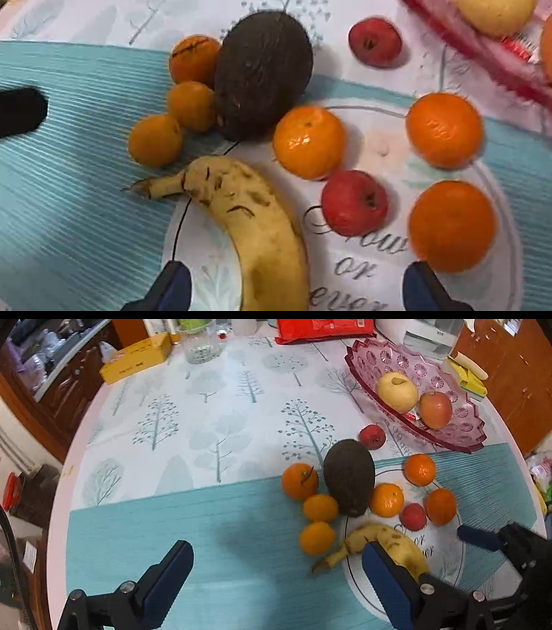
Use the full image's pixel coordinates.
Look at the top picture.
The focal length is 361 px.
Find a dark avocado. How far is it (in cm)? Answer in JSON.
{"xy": [262, 74], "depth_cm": 19.0}
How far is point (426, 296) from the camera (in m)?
0.086
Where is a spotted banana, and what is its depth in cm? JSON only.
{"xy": [262, 272], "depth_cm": 15.8}
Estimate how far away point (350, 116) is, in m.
0.225
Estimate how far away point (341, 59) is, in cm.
24.7
